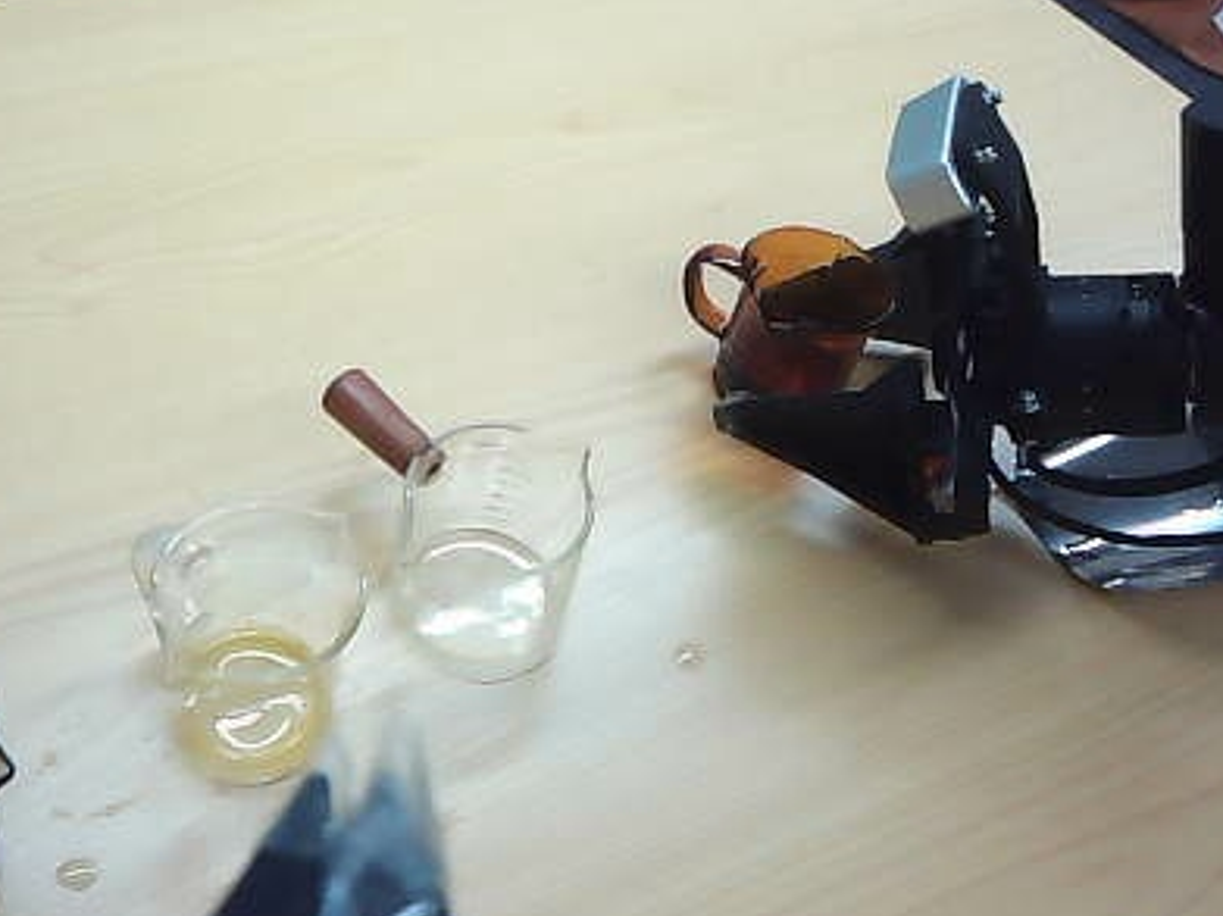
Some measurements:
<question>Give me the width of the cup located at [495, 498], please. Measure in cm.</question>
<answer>6.1cm</answer>
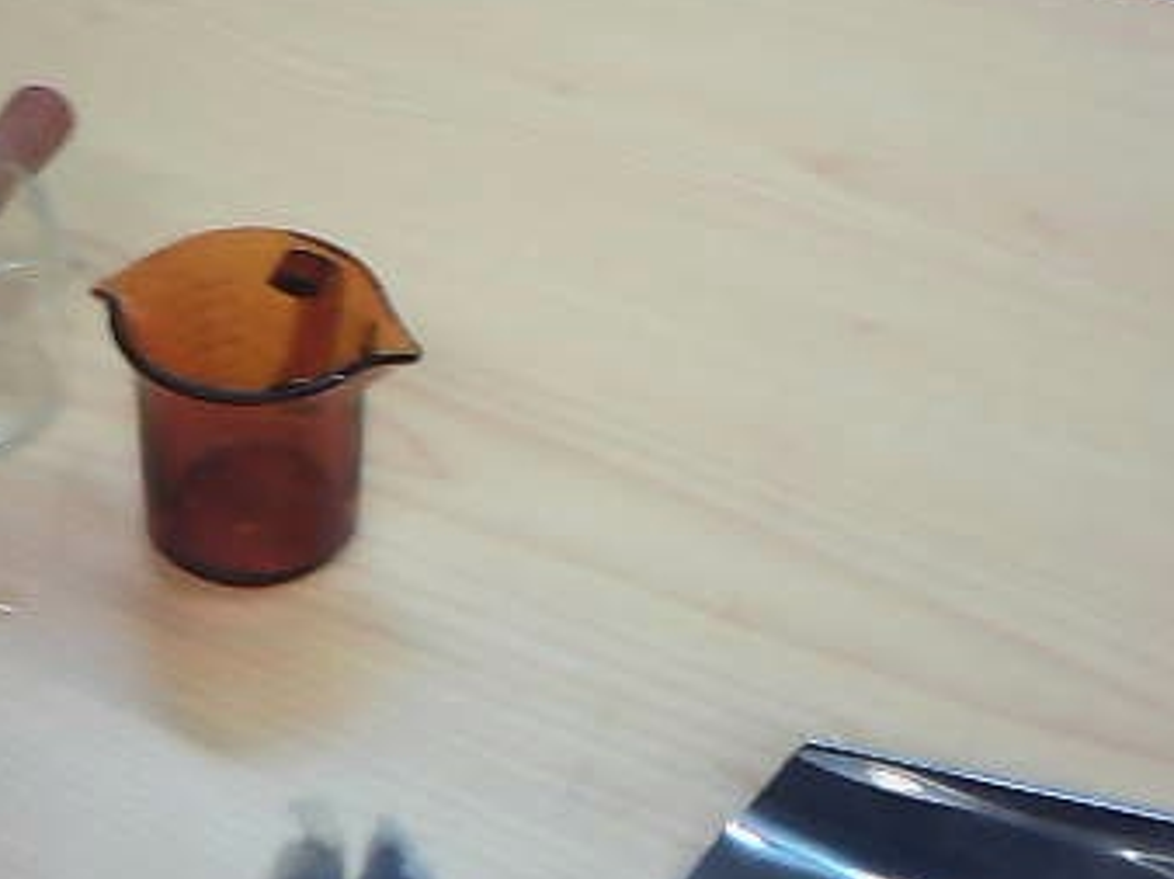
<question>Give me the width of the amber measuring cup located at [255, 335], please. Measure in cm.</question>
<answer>5.0cm</answer>
